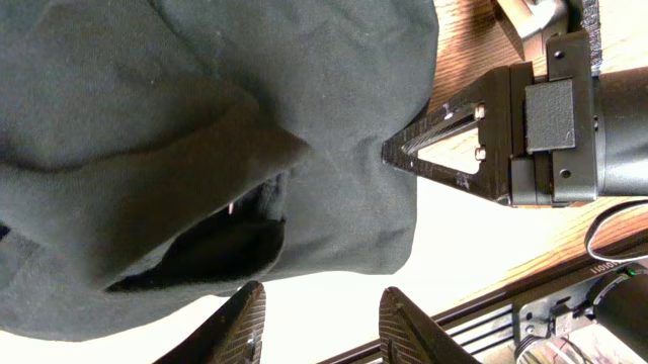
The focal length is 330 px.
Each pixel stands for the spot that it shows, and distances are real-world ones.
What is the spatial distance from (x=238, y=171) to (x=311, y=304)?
0.161 meters

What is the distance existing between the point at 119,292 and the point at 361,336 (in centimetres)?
22.8

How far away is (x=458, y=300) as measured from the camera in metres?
0.318

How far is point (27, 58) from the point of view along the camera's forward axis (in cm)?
14.8

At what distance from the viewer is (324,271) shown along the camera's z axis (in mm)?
252

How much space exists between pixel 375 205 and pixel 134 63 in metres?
0.167

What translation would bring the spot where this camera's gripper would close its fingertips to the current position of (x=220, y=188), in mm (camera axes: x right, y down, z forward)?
(-51, -31, 68)

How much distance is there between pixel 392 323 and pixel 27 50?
19.0cm

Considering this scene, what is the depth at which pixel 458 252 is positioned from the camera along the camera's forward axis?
0.951 ft

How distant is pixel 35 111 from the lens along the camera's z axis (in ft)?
0.489

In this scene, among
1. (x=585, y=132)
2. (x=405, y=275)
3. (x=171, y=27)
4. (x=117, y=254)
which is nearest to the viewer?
(x=585, y=132)

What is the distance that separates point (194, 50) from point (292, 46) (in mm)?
52

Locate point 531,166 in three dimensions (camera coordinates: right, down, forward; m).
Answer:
(0.086, -0.007, 0.137)

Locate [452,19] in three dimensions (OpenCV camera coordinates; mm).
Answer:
(79, -102, 204)

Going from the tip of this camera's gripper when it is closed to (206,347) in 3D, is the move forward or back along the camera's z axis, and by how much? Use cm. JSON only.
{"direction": "back", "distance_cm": 3.7}

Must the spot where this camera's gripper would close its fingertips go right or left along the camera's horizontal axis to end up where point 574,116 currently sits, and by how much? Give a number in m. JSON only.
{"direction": "right", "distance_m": 0.095}

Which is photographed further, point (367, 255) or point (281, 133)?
point (367, 255)

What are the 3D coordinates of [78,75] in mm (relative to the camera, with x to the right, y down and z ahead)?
(-116, -51, 153)

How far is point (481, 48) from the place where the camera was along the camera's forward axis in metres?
0.216

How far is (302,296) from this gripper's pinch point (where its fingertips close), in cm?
19.2

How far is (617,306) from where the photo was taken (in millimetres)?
283

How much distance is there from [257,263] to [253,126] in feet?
0.255

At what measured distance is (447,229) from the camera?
0.276 m

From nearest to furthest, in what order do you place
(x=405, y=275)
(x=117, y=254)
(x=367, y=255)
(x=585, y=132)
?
1. (x=585, y=132)
2. (x=117, y=254)
3. (x=367, y=255)
4. (x=405, y=275)

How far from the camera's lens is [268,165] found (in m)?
0.177

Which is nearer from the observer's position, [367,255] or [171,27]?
[171,27]

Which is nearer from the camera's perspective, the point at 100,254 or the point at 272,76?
the point at 100,254
